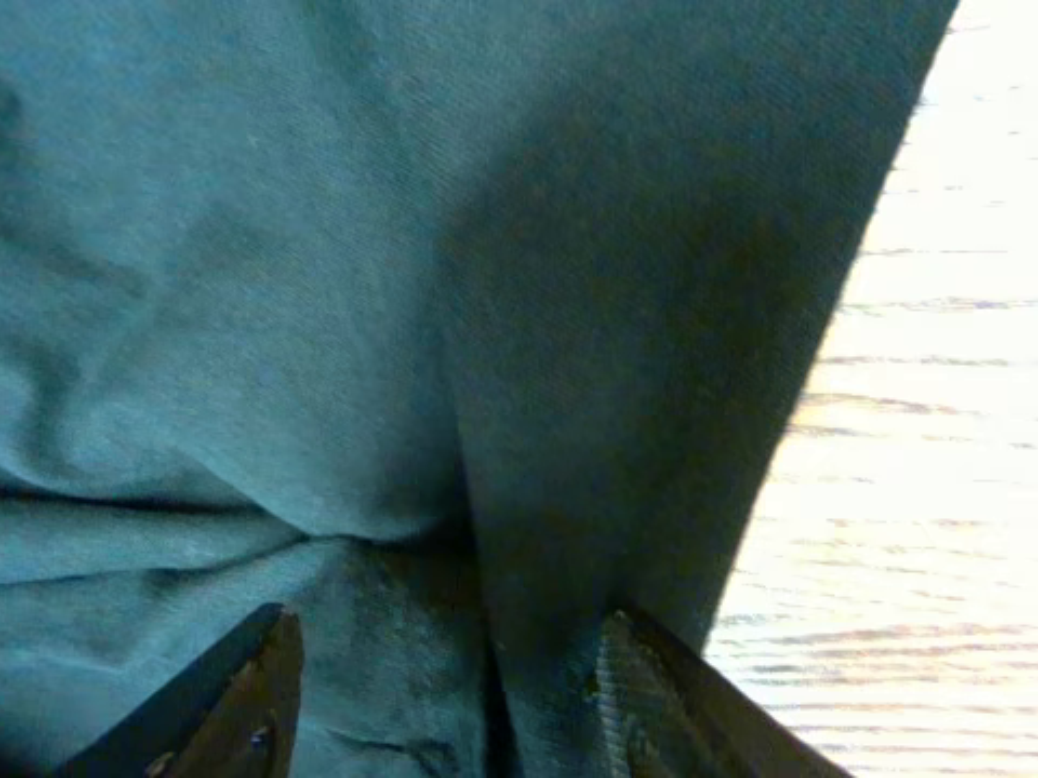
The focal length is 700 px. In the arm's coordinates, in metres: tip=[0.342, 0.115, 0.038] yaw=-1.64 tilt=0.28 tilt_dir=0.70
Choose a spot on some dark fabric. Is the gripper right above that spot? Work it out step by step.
Dark fabric: pixel (297, 303)
Where the gripper would land: (483, 541)
Offset right in the picture: about -0.035 m
Offset up in the picture: about 0.041 m
Picture right, in the arm's axes = (cos(yaw), sin(yaw)) = (cos(-1.64), sin(-1.64)) = (-0.069, -0.998)
Picture up, in the arm's axes = (-sin(yaw), cos(yaw)) = (0.998, -0.069)
Move = offset right * picture right + offset up * picture up = -0.035 * (-0.069, -0.998) + 0.041 * (0.998, -0.069) = (0.043, 0.032) m
Target = tip + move = (0.342, 0.115) + (0.043, 0.032) = (0.385, 0.147) m
Length of the move = sqrt(0.043^2 + 0.032^2) = 0.054 m
Lined up (within 0.02 m)? 0.054 >= 0.02, so no
